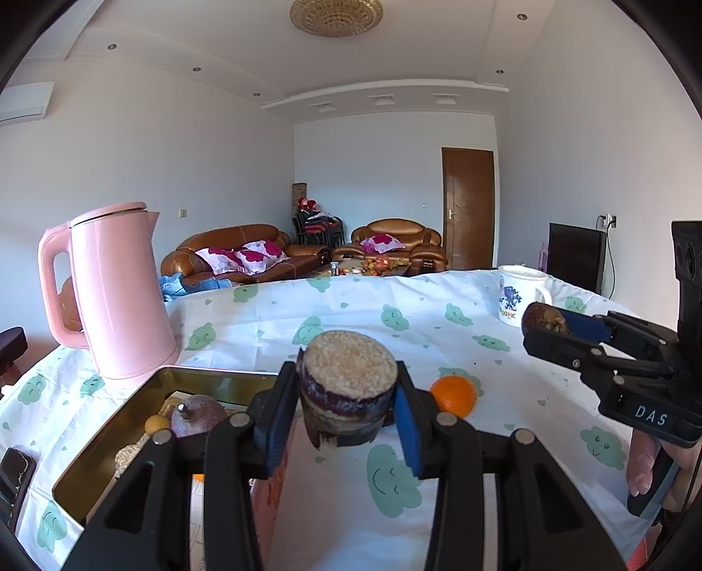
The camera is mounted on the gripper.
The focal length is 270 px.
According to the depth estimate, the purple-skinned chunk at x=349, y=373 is 96 mm from the camera.
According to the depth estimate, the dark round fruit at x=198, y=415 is 173 mm from the camera.
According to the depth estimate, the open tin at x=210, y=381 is 238 mm from the camera.
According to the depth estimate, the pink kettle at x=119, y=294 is 243 mm from the camera.
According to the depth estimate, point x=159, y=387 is 224 mm from the camera.
